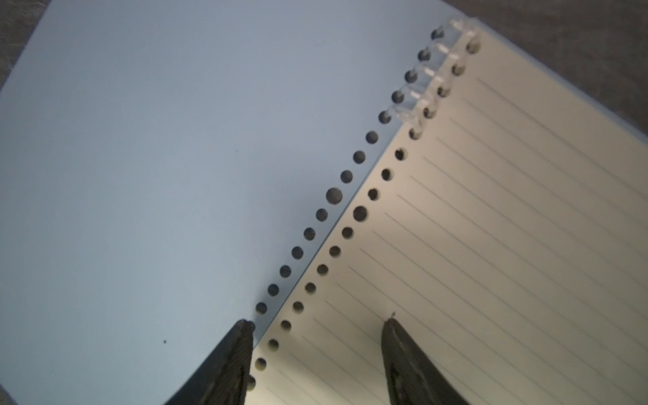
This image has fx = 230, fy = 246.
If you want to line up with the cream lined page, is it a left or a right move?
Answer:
Right
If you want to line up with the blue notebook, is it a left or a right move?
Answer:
Left
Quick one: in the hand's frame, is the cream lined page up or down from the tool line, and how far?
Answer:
Up by 0.030 m
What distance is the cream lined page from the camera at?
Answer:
0.094 m
